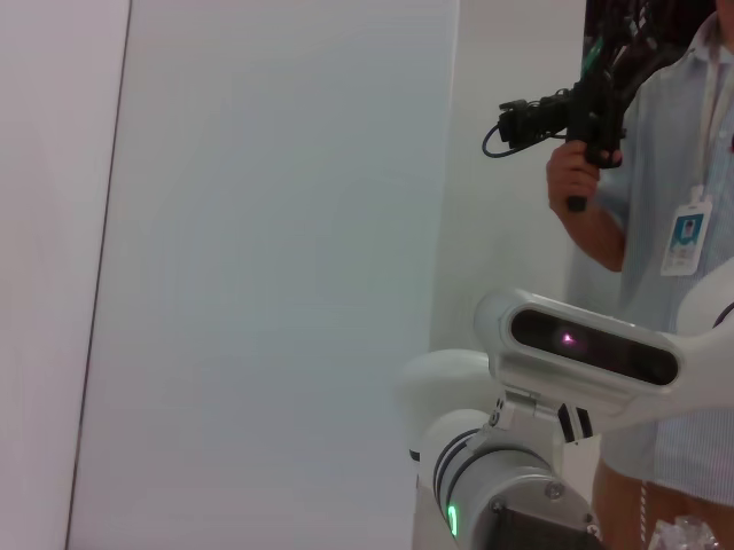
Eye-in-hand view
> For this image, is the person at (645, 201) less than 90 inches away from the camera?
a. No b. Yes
b
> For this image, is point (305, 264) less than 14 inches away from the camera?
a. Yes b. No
b
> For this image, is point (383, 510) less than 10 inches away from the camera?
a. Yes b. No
b
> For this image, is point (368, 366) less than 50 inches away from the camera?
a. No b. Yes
b
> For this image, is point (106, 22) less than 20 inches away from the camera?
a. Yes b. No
b
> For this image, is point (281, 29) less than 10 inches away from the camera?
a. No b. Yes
a
